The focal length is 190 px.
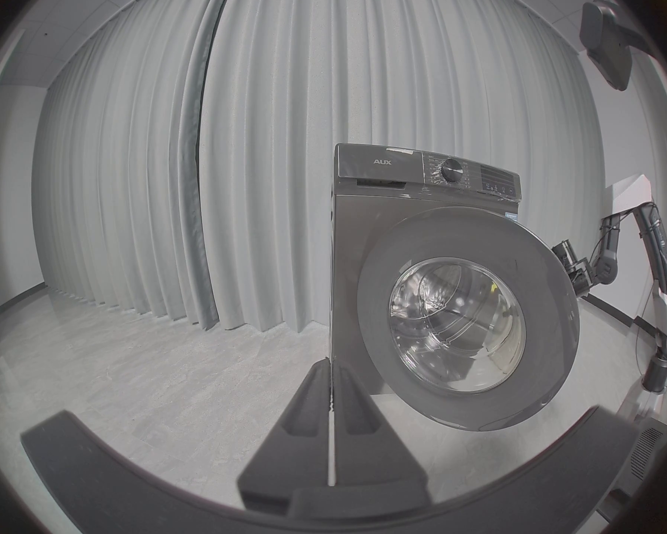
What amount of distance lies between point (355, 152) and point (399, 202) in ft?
0.531

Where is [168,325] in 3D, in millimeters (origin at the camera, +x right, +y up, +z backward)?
(-1066, -393, -980)

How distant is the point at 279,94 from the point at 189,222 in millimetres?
762

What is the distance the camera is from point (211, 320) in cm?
100.8

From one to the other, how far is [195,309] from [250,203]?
0.718m

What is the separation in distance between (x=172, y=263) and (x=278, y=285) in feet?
2.229

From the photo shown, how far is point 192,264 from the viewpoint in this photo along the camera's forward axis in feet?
2.836

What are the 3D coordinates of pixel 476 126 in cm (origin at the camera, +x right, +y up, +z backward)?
(78.5, 74.9, -74.4)

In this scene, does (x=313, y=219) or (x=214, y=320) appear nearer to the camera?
(x=313, y=219)

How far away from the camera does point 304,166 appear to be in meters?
0.855

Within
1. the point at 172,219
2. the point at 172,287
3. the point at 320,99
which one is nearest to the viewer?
the point at 320,99

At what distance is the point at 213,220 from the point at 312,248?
0.520 meters

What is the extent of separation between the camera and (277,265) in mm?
992

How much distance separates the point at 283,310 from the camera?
1.071m

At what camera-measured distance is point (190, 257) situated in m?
0.851

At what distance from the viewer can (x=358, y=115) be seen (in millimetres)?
781

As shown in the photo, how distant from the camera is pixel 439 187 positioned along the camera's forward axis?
1.430ft

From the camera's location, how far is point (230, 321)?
101.5 cm

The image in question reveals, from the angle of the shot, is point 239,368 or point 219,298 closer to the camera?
point 239,368

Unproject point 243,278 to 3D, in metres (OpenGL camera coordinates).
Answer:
(-0.481, -0.063, -0.976)

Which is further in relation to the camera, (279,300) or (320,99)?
(279,300)

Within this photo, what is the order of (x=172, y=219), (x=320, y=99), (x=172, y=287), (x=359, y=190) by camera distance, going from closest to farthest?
(x=359, y=190) < (x=320, y=99) < (x=172, y=219) < (x=172, y=287)

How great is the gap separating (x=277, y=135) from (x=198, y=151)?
0.442 m
